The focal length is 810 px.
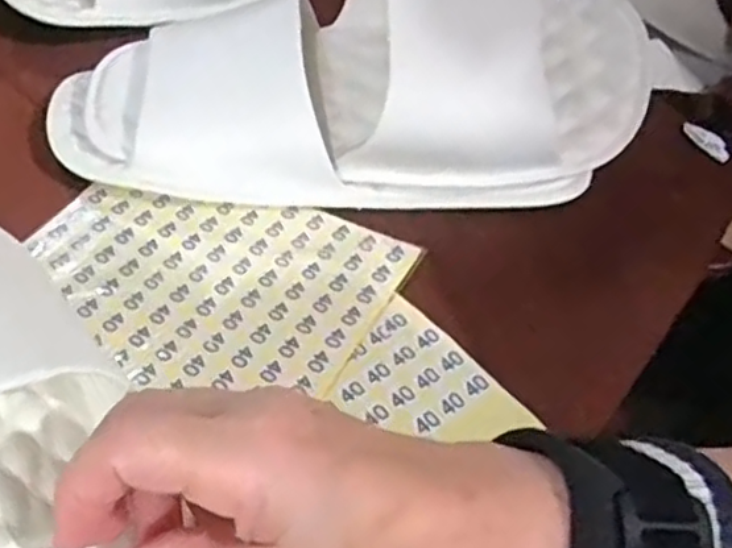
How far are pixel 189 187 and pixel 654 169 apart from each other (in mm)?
243

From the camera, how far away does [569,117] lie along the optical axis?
400mm

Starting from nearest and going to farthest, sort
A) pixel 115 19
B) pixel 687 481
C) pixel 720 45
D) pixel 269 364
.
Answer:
pixel 687 481 → pixel 269 364 → pixel 115 19 → pixel 720 45

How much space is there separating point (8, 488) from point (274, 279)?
0.474 ft

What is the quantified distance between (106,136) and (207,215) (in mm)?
64

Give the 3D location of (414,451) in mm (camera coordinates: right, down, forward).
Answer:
(14, 53, 244)

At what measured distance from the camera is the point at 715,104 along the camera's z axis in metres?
0.479

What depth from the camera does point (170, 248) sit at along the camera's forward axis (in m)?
0.366

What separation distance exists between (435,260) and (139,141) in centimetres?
15.2

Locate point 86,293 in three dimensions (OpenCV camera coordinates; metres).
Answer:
(-0.122, 0.008, 0.344)

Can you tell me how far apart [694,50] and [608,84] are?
1.206 feet

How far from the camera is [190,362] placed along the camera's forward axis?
326mm

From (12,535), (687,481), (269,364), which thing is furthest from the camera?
(269,364)

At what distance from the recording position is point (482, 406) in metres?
0.326

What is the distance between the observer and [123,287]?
0.348 meters

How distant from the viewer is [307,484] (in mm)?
217

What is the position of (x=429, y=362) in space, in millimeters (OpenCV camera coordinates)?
(25, 36, 336)

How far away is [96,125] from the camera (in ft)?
1.271

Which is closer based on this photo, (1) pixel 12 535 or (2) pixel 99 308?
(1) pixel 12 535

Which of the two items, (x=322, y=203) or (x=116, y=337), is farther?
(x=322, y=203)

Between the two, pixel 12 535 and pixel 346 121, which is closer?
pixel 12 535

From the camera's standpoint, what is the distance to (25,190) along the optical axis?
38.8 centimetres

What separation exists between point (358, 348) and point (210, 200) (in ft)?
0.356
